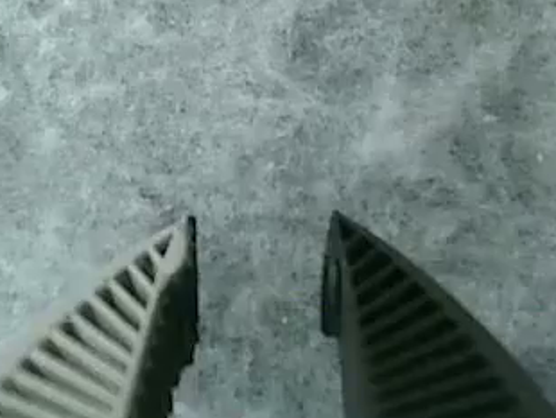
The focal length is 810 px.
The depth of the spot at <325, 196> is 5.7 inches.
The picture puts the spot at <413, 4> at a depth of 5.9 inches.
The distance separating the spot at <413, 4> and the spot at <325, 196> is roughly 1.6 inches.
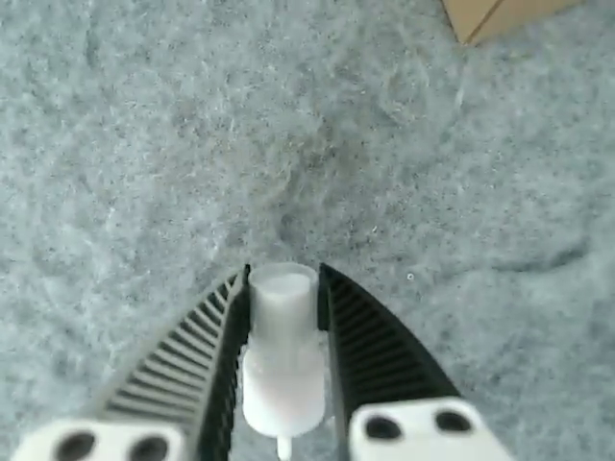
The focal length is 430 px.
The depth of the spot at <555, 447> is 6.8 inches.
The picture puts the spot at <399, 340> at a depth of 3.9 inches.
The distance separating the spot at <500, 239> and the spot at <283, 221> is roughly 3.4 inches.
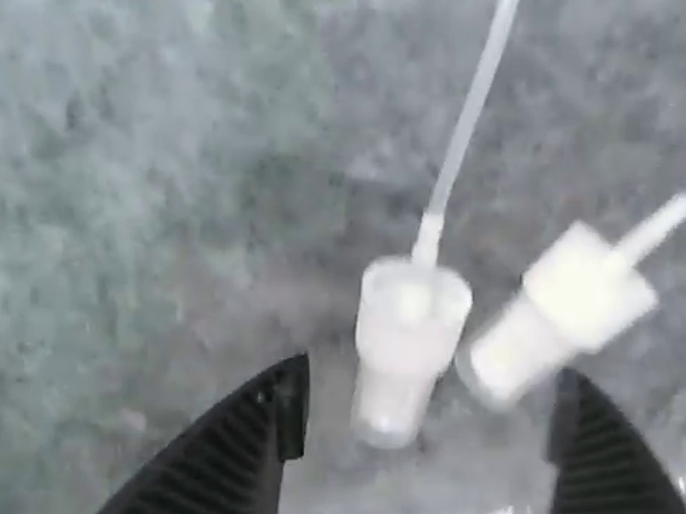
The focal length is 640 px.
The depth of the spot at <573, 190> is 5.3 inches.
The picture puts the spot at <39, 344> at a depth of 6.3 inches.
The distance separating the spot at <6, 74> and the spot at <267, 256> is roughly 2.4 inches.
